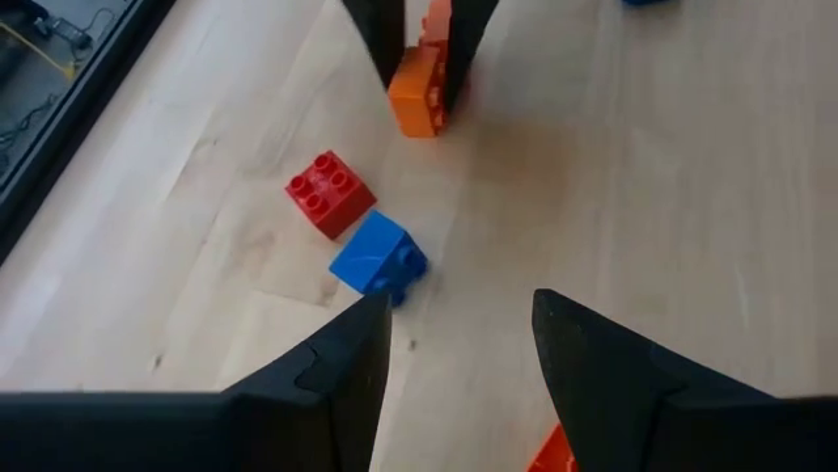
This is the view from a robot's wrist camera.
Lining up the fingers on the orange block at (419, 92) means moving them one centimetre to the left and five centimetres up.
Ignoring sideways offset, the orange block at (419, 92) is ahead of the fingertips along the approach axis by eleven centimetres.
